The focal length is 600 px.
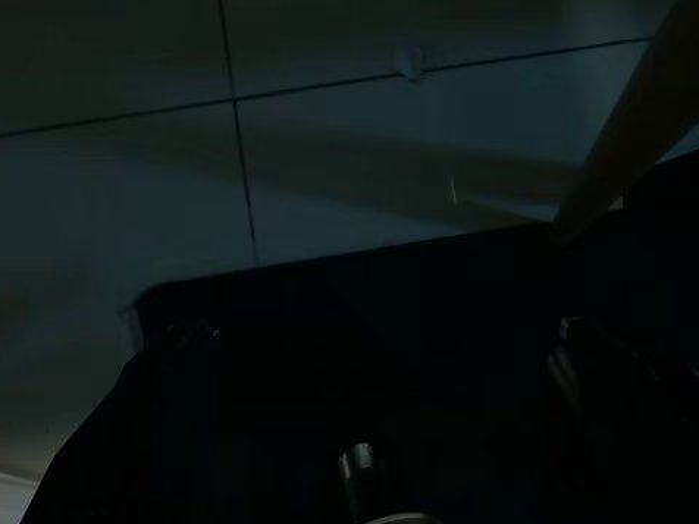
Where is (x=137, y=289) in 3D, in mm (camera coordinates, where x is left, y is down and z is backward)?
(220, 29, -616)

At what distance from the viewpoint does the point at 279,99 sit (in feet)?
2.085

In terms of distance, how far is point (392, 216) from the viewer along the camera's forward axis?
63.1 centimetres

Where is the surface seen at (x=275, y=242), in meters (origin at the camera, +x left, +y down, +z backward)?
(0.077, -0.020, -0.626)

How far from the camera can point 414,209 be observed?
63.2cm

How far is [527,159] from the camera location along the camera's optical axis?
2.090ft

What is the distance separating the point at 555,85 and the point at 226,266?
39.9 centimetres

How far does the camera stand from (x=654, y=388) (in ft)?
0.276

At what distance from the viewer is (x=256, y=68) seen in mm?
637

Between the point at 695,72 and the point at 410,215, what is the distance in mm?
381

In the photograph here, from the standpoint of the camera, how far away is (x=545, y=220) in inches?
24.97

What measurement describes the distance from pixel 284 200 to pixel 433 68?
0.214 meters

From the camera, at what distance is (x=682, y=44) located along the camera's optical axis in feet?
0.840

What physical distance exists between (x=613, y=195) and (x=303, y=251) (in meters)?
0.306

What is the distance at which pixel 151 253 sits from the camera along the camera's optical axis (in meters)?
0.619

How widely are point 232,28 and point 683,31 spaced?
1.624 feet

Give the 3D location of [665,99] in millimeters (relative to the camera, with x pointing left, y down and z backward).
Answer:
(-152, -78, -290)

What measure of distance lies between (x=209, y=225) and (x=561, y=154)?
37.9 centimetres
